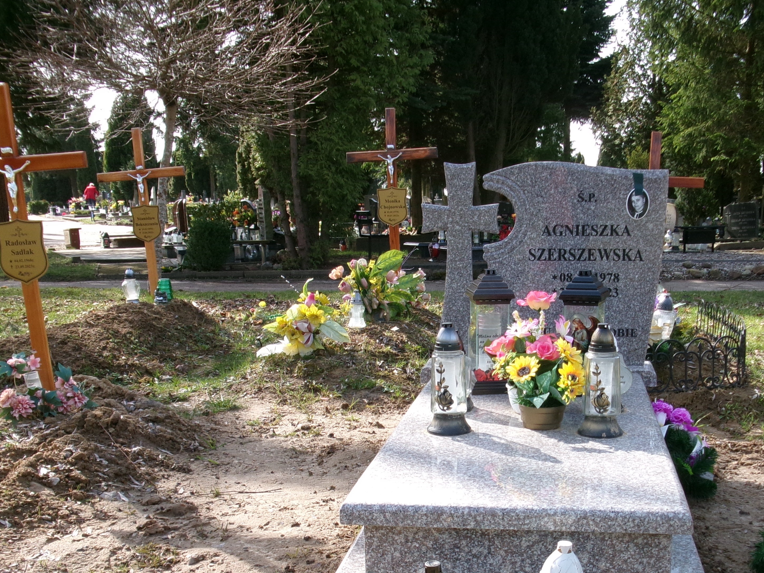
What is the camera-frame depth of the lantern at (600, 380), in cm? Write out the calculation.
Opposite edges: (600, 323), (600, 437)
True size parallel to the image plane ≈ 33.1 cm
Apparent size = 437 − 323 = 114 px
Focal length ≈ 990 px
Depth = focal length × true size / apparent size = 990 × 33.1 / 114 = 287.4 cm
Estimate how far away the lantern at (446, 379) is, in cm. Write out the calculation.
Opposite edges: (449, 322), (448, 435)
True size parallel to the image plane ≈ 33.3 cm
Apparent size = √((449 − 448)² + (435 − 322)²) = 113 px
Depth = focal length × true size / apparent size = 990 × 33.3 / 113 = 291.7 cm
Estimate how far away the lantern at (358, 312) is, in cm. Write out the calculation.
Opposite edges: (357, 291), (356, 329)
True size parallel to the image plane ≈ 25.2 cm
Apparent size = √((357 − 356)² + (329 − 291)²) = 38 px
Depth = focal length × true size / apparent size = 990 × 25.2 / 38 = 656.5 cm
